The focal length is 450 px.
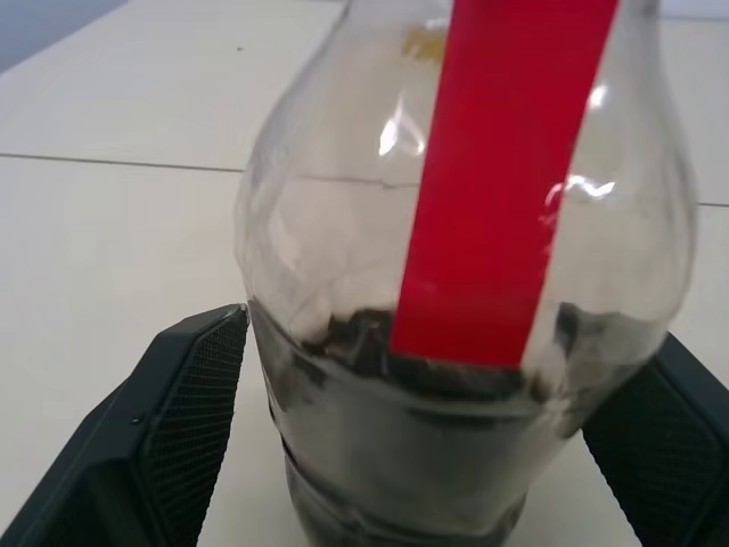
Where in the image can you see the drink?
[422, 388]

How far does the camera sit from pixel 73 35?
0.426m

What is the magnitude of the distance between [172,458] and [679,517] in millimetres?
72

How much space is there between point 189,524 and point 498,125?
0.245 feet

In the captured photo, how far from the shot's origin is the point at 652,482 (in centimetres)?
6.8

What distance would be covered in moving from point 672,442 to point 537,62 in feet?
0.191

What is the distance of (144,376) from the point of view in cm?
6.7

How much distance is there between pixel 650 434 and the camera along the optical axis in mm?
69

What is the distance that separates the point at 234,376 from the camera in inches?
3.45

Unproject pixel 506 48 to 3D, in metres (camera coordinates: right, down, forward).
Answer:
(0.020, -0.032, 0.062)

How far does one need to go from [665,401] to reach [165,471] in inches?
2.89

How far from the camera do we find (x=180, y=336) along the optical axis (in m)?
0.076

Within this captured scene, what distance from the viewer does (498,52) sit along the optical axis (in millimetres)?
62

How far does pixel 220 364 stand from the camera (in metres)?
0.082

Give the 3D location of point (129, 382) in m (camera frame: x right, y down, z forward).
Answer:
(-0.035, 0.016, 0.066)

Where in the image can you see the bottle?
[467,285]
